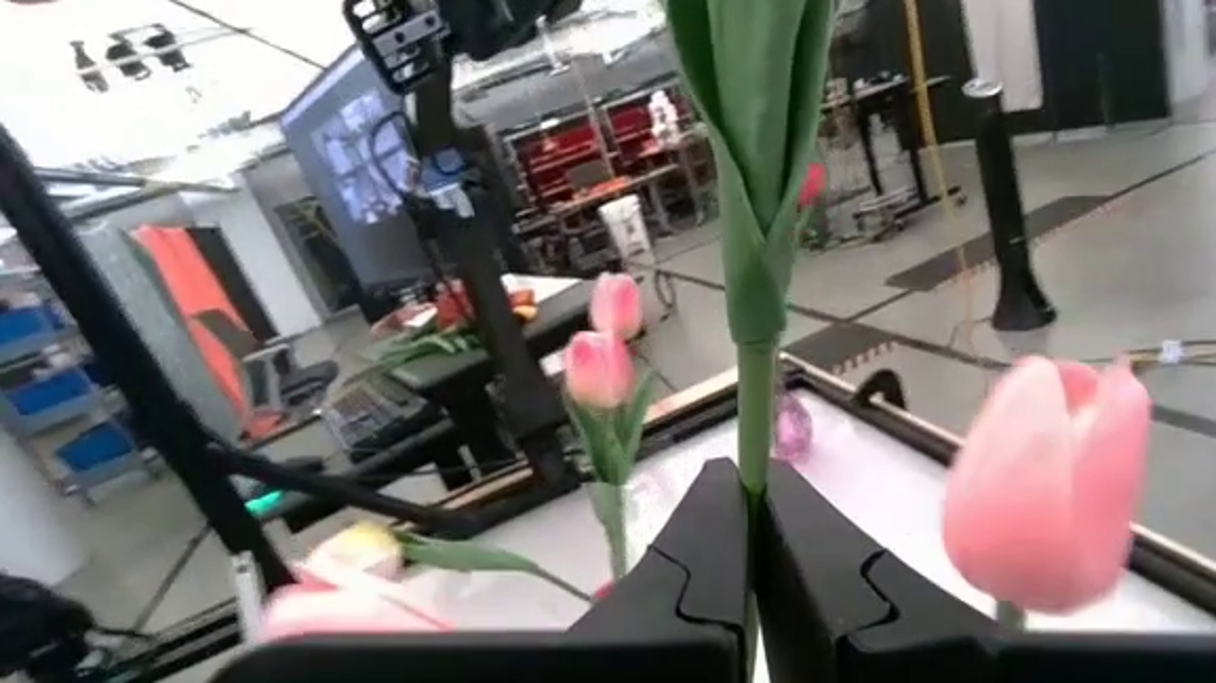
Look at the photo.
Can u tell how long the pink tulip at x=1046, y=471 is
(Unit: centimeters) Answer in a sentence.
The object referred to as the pink tulip at x=1046, y=471 is roughly 4.7 centimeters long.

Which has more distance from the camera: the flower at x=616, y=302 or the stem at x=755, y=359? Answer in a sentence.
Looking at the stem at x=755, y=359 and the flower at x=616, y=302, the one further back is the flower.

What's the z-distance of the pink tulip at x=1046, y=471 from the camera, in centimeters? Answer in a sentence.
The distance between the lens and the pink tulip at x=1046, y=471 is 11.8 centimeters.

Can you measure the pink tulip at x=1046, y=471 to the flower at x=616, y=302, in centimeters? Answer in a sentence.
The 3D distance between the pink tulip at x=1046, y=471 and the flower at x=616, y=302 comes to 38.4 centimeters.

